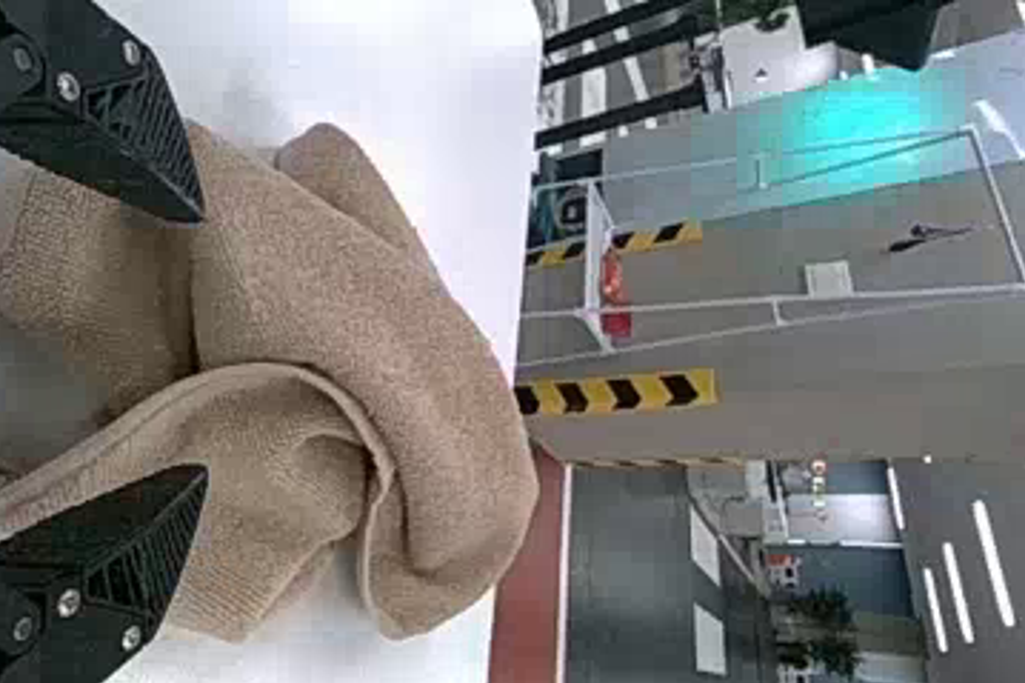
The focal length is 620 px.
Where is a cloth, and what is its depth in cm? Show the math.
Pixel: (269, 335)
Opposite edges: (249, 157), (255, 626)
Size in pixels = sqrt((255 - 249)**2 + (626 - 157)**2) = 469 px
Actual size ~ 18.9 cm
Distance = focal length * actual size / size in pixels = 620 * 18.9 / 469 = 25.0 cm
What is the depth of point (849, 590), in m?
12.383
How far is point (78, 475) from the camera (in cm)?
19.6
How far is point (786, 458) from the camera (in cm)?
248.3
